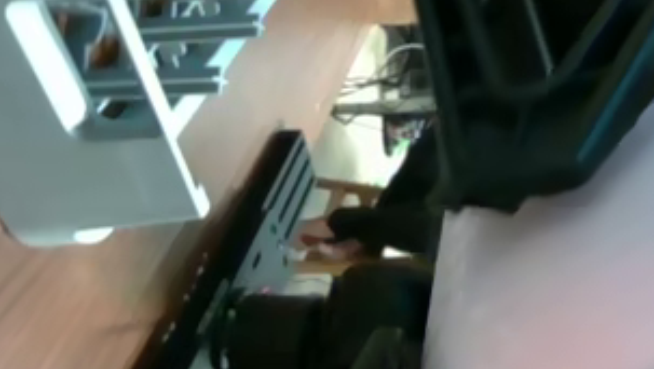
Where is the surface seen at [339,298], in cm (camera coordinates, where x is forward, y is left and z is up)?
(44.2, -1.0, -6.9)

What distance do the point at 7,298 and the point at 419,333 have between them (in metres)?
0.213

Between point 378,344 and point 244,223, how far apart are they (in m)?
0.460

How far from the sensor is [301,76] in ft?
2.210

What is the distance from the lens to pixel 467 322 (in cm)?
7.5

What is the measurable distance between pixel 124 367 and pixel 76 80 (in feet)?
0.683

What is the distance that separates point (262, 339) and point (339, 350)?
0.193 feet

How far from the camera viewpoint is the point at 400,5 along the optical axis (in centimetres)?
88.5

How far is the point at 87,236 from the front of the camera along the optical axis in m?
0.347

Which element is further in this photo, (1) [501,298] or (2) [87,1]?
(2) [87,1]

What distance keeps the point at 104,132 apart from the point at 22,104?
32 mm

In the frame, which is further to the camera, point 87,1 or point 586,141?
point 87,1

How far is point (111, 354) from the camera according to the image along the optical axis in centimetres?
42.3

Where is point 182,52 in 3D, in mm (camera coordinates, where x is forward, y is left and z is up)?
(407, 81, 76)

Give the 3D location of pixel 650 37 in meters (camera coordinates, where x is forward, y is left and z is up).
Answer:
(0.078, -0.038, 0.017)

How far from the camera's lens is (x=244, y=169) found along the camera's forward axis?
0.565 metres

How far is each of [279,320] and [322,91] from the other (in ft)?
1.053

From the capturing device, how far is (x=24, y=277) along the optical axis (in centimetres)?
35.9

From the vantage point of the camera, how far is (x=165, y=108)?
28.3 cm

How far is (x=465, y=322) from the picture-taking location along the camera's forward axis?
7.6cm
